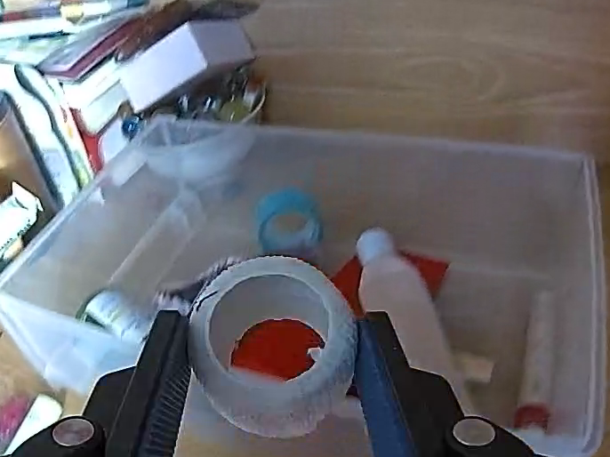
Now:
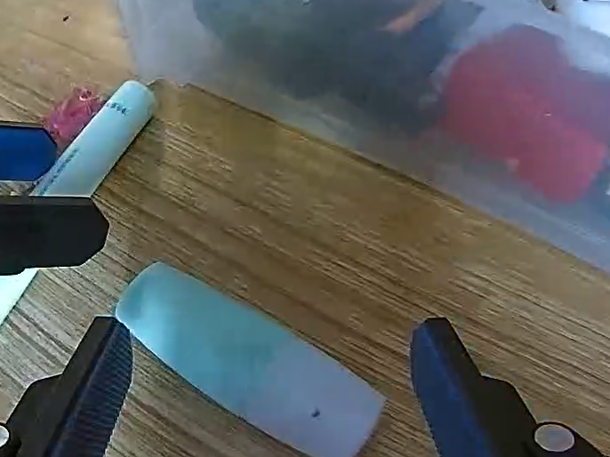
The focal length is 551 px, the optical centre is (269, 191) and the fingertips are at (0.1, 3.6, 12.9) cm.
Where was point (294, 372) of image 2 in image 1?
out of view
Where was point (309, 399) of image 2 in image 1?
out of view
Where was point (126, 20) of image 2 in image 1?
[32, 357]
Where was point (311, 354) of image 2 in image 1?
out of view
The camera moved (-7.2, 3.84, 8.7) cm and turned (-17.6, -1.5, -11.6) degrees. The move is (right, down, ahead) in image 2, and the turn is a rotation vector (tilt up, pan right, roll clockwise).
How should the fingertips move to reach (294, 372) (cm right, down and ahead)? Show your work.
Same point in image 1: out of view, so can't triangulate
Depth ~ 12.1 cm
Right of the camera = (x - centre x) * depth / focal length = (294 - 269) * 12.1 / 551 = 0.5 cm
Down from the camera = (y - centre y) * depth / focal length = (372 - 191) * 12.1 / 551 = 4.0 cm
Offset = (right, down, depth) - fingertips = (0.5, 4.0, 12.1) - (0.1, 3.6, 12.9) = (0.4, 0.4, -0.8) cm
Between the fingers? yes
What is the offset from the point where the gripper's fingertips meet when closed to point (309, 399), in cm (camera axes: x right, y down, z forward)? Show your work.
Same point in image 1: out of view, so can't triangulate
Depth ~ 11.7 cm
Right of the camera ~ 0.9 cm
Down from the camera ~ 4.7 cm
Offset = (right, down, depth) - fingertips = (0.9, 4.7, 11.7) - (0.1, 3.6, 12.9) = (0.8, 1.1, -1.2) cm
Between the fingers? yes
